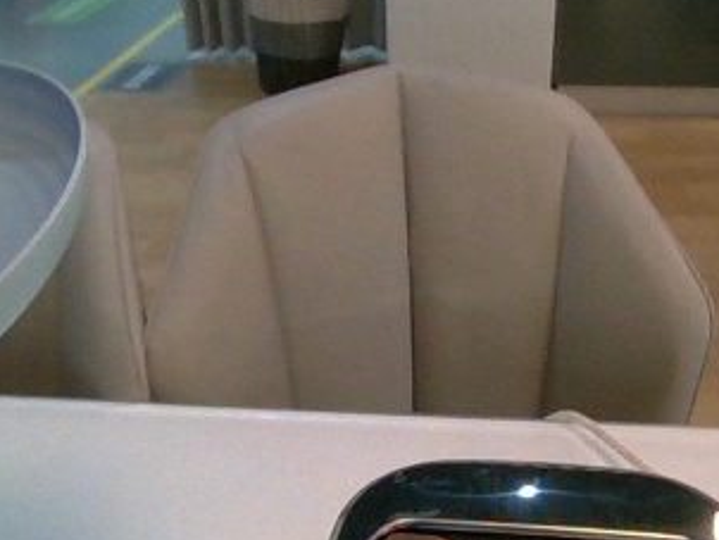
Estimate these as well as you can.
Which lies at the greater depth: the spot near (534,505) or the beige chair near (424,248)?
beige chair
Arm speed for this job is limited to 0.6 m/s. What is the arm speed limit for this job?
0.6 m/s
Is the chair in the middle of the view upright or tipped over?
The chair is upright.
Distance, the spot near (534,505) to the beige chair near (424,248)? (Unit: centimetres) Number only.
57.0
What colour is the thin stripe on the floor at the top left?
Yellow
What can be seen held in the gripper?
Nothing visible
